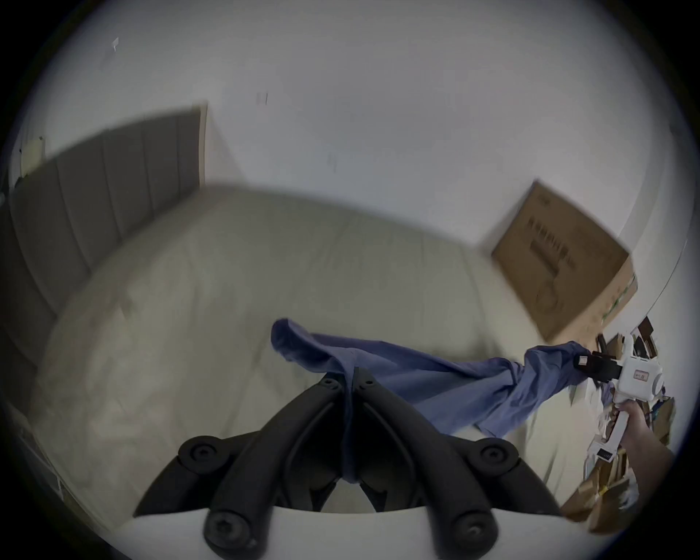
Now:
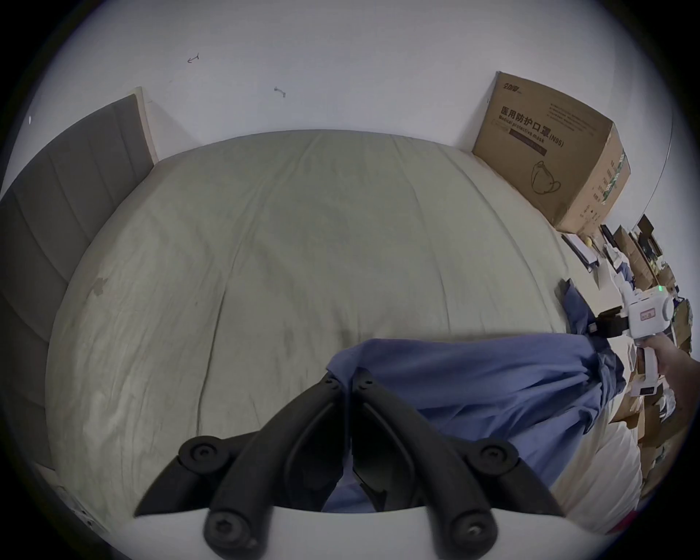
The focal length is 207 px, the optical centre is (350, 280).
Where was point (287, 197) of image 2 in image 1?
[313, 295]
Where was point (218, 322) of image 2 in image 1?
[241, 400]
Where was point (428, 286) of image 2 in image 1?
hidden
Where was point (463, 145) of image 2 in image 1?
[485, 247]
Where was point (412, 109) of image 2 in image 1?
[446, 206]
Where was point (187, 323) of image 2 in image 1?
[214, 391]
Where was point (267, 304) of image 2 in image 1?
[280, 399]
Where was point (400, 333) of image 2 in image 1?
hidden
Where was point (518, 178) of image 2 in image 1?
[525, 291]
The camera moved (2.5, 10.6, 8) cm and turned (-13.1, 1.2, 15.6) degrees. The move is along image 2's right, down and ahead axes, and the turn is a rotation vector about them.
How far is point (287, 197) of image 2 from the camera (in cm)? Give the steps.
In image 1: (313, 295)
Lens distortion: too large to triangulate
Depth ≈ 33.8 cm
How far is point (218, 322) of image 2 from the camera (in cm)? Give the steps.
In image 1: (241, 400)
Lens distortion: too large to triangulate
Depth ≈ 19.3 cm
